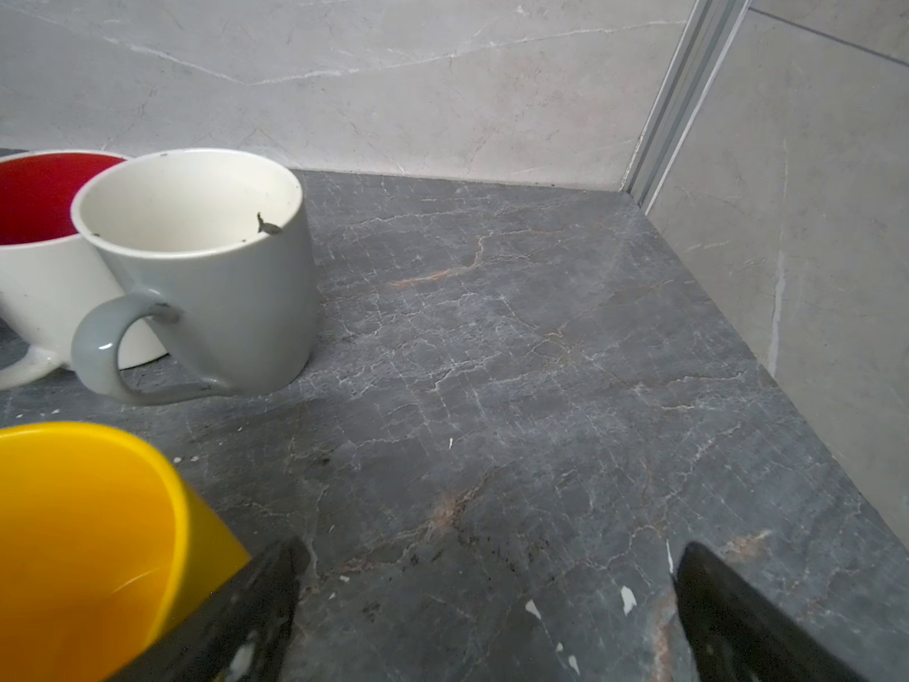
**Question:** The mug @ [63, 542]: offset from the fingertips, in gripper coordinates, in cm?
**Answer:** left by 13.4, down by 2.3, forward by 2.2

